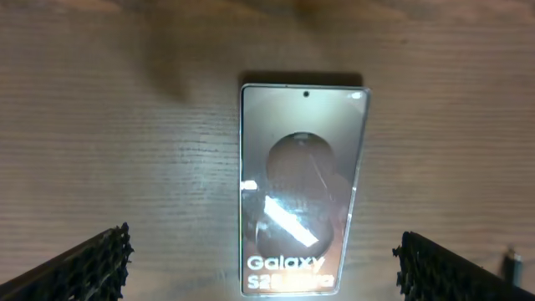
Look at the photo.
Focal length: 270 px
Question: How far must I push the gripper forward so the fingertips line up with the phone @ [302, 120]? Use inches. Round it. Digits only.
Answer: 3

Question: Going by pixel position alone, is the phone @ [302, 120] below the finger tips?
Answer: no

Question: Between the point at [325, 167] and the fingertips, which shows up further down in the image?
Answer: the fingertips

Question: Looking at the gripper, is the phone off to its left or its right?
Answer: right

